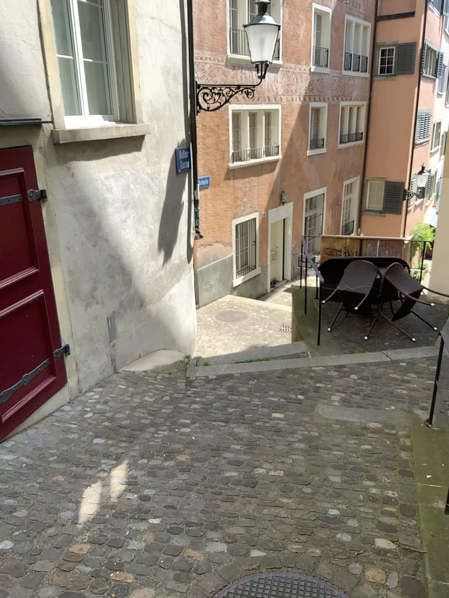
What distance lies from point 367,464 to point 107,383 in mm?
2527

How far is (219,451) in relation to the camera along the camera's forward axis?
11.5 feet

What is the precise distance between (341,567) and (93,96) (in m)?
4.19

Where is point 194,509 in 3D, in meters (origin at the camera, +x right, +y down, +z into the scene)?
(-0.17, 1.18, 2.78)

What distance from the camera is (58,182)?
3.86 m

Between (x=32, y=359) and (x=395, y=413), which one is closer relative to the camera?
(x=32, y=359)

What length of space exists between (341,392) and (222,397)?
3.73ft

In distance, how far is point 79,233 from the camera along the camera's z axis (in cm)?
420

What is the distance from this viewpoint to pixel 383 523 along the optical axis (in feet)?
8.78

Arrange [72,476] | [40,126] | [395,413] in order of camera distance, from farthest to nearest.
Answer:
[395,413] → [40,126] → [72,476]

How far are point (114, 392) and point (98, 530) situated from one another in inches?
79.4

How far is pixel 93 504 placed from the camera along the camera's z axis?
9.26 feet

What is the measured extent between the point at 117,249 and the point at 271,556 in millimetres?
3209

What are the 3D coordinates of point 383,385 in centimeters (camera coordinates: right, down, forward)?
(156, 87, 496)

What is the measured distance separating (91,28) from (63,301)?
98.6 inches

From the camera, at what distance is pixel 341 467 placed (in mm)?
3268

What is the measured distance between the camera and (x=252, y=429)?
386 centimetres

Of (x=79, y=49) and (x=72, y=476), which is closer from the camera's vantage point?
(x=72, y=476)

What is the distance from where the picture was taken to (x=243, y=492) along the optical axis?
2.95m

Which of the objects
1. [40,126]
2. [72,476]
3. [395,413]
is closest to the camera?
[72,476]

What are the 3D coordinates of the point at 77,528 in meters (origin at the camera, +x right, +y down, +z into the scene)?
(-0.77, 1.20, 2.61)

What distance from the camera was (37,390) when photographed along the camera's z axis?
12.5ft
